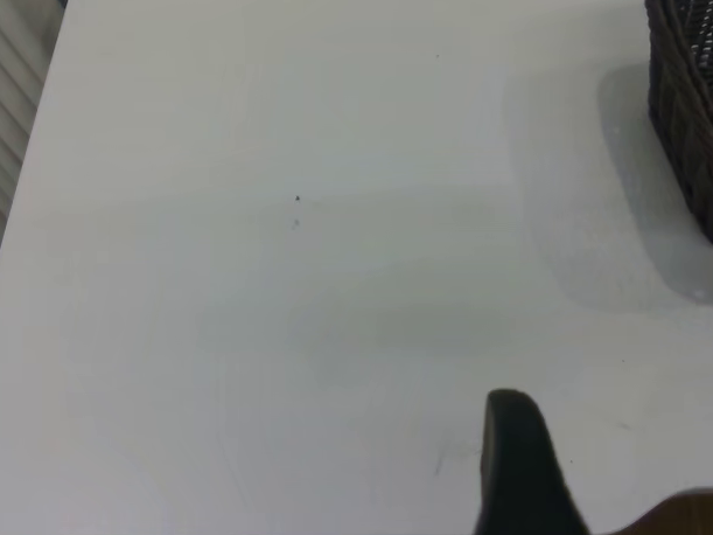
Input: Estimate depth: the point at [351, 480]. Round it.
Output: 42 centimetres
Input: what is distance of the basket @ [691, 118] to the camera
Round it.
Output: 41 centimetres
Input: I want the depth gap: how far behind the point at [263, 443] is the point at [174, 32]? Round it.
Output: 18 centimetres
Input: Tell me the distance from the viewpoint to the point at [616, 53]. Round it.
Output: 56 centimetres
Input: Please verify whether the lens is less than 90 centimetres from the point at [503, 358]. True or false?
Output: true
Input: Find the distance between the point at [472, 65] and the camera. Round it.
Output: 56 centimetres
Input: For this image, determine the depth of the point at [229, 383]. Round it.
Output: 46 centimetres
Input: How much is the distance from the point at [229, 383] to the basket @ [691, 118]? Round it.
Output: 32 centimetres
